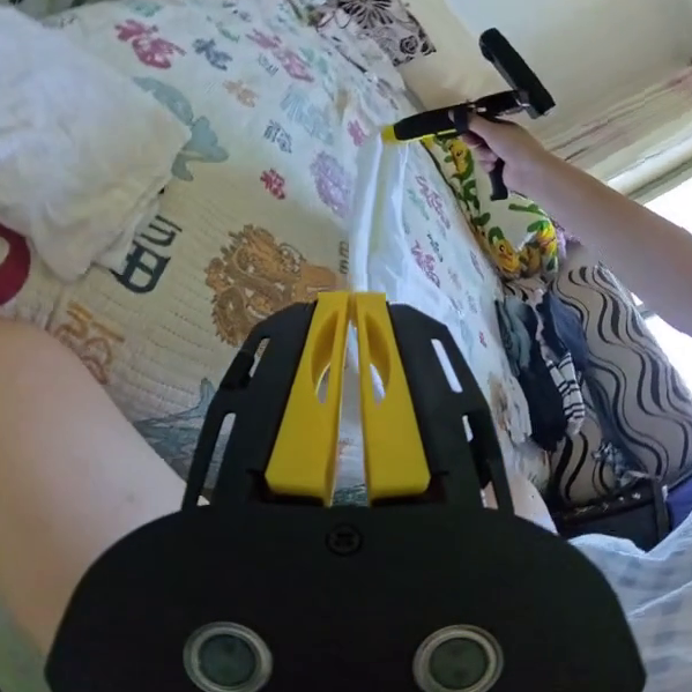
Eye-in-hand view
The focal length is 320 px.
From the lens, the surface at column 230, row 146 is about 32.3 cm away.
From the lens, the surface at column 607, row 156 is about 124.3 cm away.
From the viewpoint of this photo, the surface at column 118, row 151 is 19.5 cm away.
The z-distance from the camera to the surface at column 195, row 280 is 24.7 cm.
Out of the surface at column 409, row 426 and the surface at column 418, row 261, the one further from the camera is the surface at column 418, row 261.
The distance from the camera to the surface at column 270, row 369 comes out to 8.9 cm.
